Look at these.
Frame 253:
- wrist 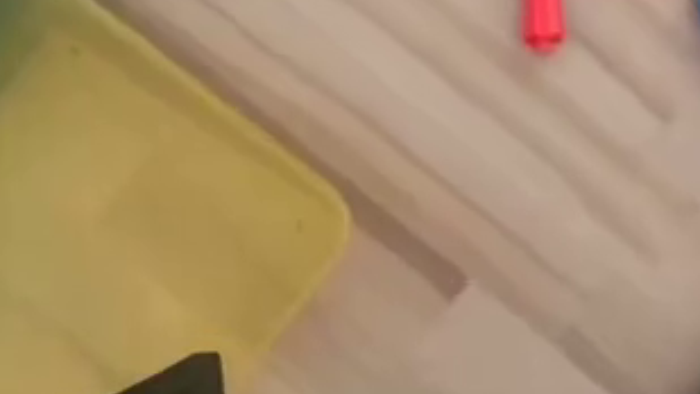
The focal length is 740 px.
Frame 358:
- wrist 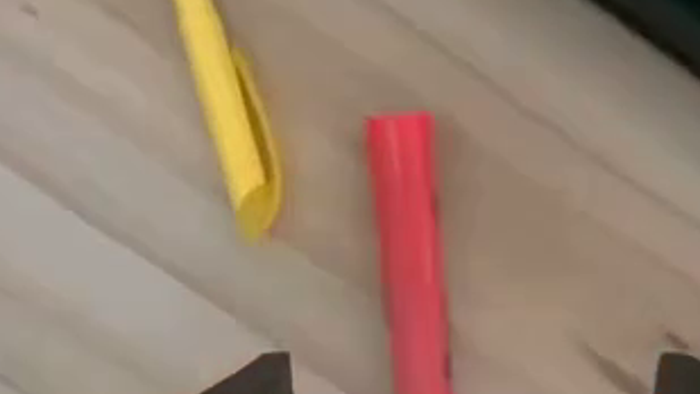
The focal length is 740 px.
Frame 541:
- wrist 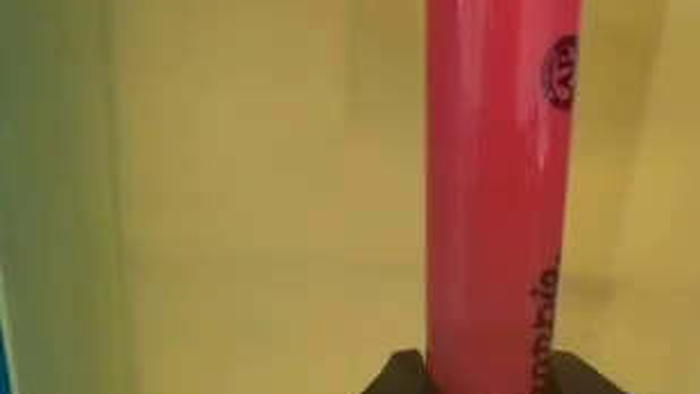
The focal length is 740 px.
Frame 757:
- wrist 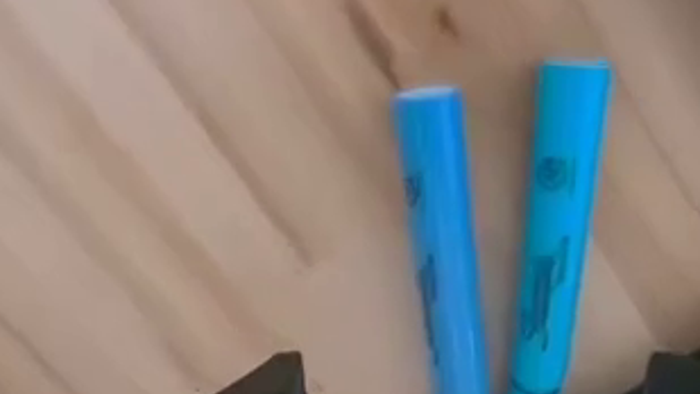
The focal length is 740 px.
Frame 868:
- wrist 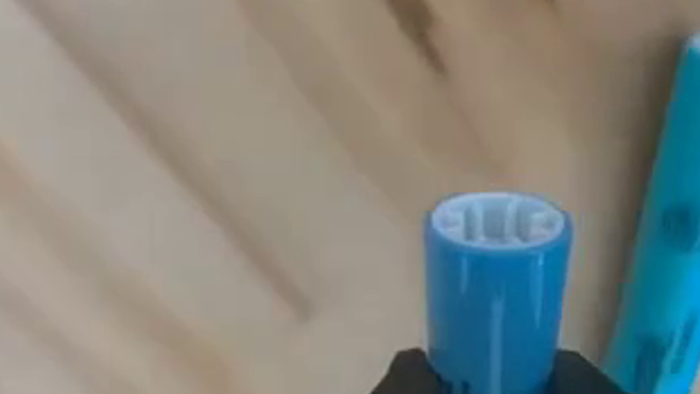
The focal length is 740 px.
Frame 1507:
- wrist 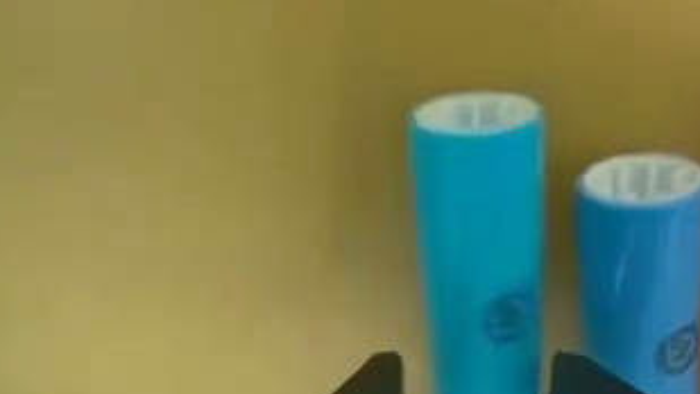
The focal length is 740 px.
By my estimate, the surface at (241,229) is 12 cm from the camera.
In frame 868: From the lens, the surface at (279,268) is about 14 cm away.
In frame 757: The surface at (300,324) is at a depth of 22 cm.
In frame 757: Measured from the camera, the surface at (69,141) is 21 cm away.
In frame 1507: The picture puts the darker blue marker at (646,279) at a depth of 10 cm.
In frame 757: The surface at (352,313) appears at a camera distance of 22 cm.
